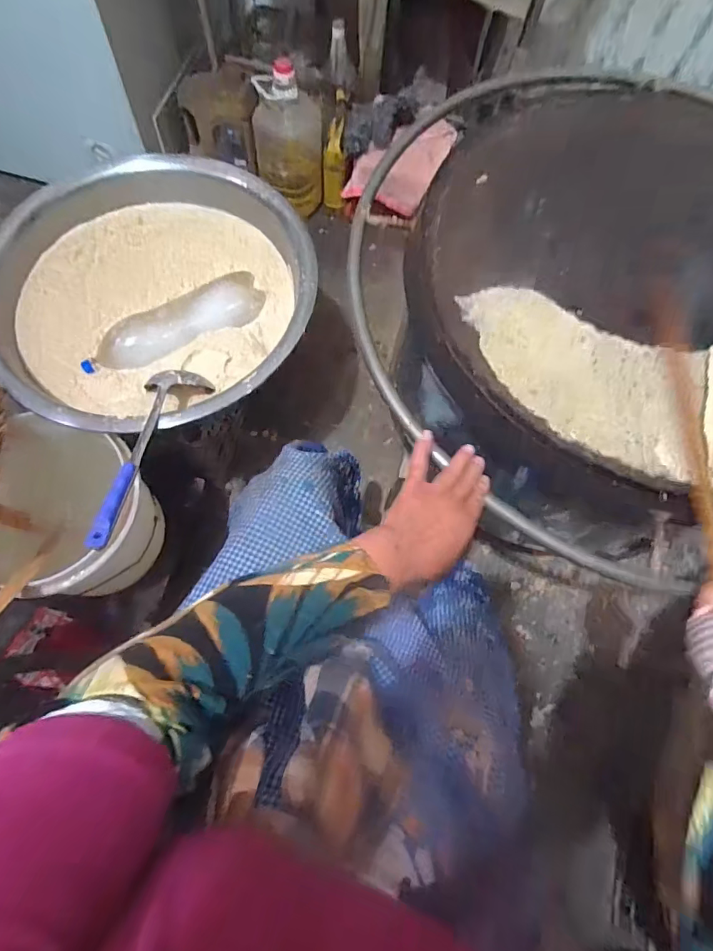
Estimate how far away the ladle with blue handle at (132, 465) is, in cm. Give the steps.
Edges: (201, 376), (84, 546)
Physical size: about 28.0 cm
Size in the image = sqrt((201 - 84)^2 + (546 - 376)^2) = 206 px
Focal length: about 470 px
Depth = focal length * physical size / size in the image = 470 * 28.0 / 206 = 63.9 cm
